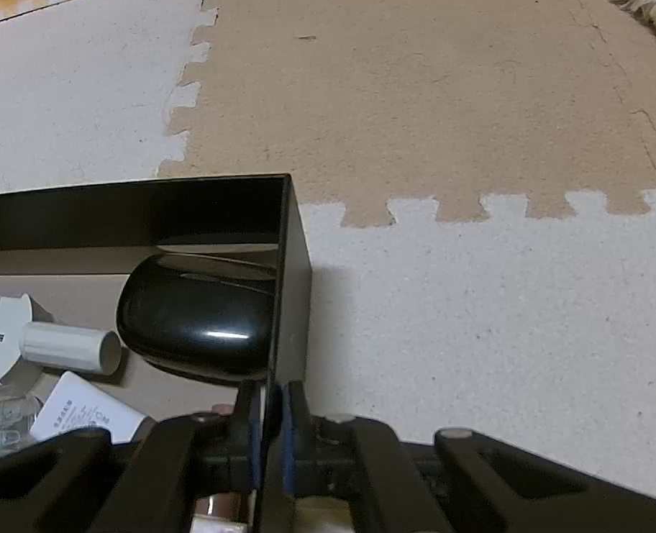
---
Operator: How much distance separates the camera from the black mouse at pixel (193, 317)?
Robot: 8.1in from the camera.
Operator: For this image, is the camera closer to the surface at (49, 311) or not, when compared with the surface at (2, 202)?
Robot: Nope.
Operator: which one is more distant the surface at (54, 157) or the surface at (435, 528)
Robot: The farther one is the surface at (54, 157).
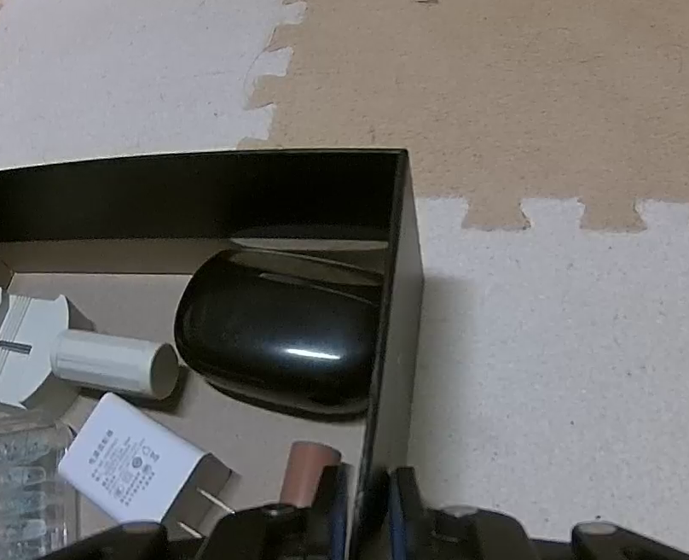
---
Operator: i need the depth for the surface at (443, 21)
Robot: The depth is 12.5in.
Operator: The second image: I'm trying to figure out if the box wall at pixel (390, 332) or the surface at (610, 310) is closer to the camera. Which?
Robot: the box wall at pixel (390, 332)
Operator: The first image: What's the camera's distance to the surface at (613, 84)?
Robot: 11.8in.
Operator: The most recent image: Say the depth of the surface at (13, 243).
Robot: 9.8in.
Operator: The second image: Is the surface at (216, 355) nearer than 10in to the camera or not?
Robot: Yep.
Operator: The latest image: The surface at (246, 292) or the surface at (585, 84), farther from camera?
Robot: The farther one is the surface at (585, 84).
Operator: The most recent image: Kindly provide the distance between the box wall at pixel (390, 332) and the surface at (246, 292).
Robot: roughly 3.0in
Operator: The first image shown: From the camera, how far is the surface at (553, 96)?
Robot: I'd estimate 11.6in.
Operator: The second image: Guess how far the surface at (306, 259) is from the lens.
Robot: 8.4in.
